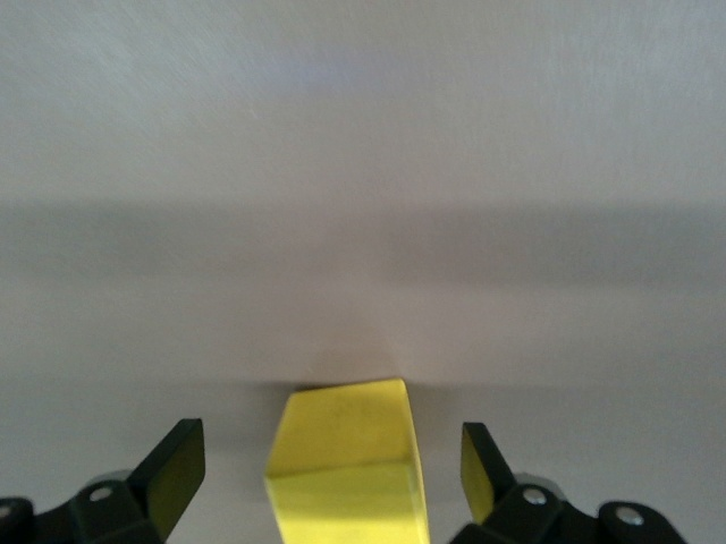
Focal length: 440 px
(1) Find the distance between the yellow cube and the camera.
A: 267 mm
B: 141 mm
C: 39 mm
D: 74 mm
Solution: B
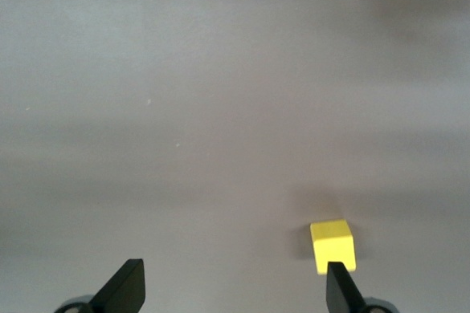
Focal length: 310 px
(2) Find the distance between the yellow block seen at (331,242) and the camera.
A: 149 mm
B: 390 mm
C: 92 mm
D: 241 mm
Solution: B
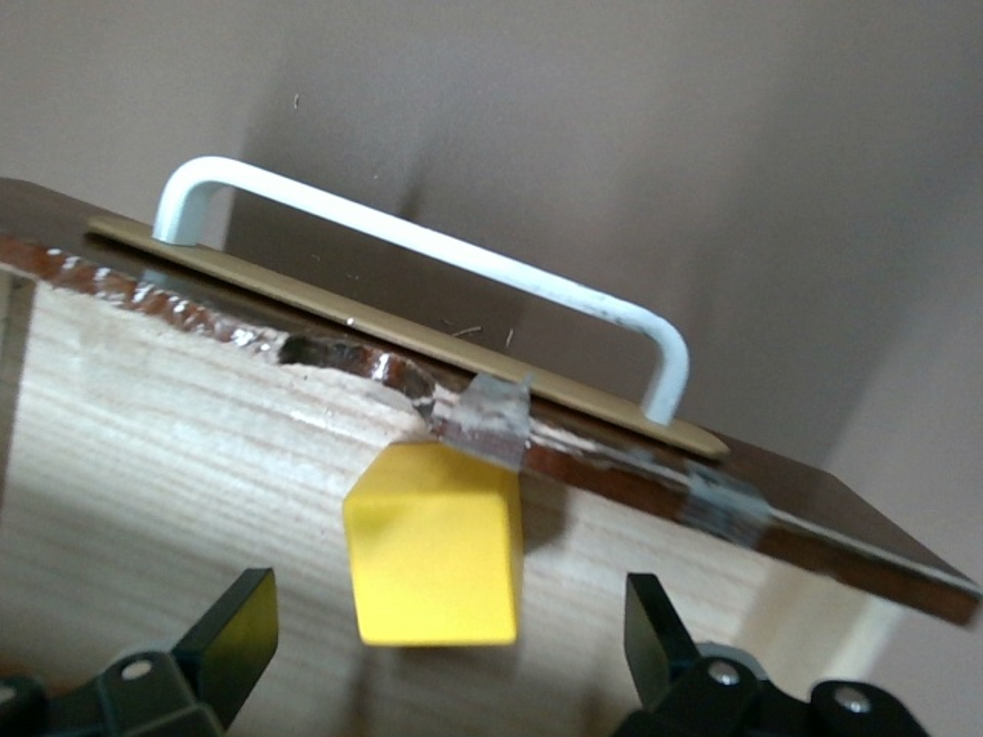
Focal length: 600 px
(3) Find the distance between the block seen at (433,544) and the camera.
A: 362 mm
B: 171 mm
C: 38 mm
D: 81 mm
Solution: B
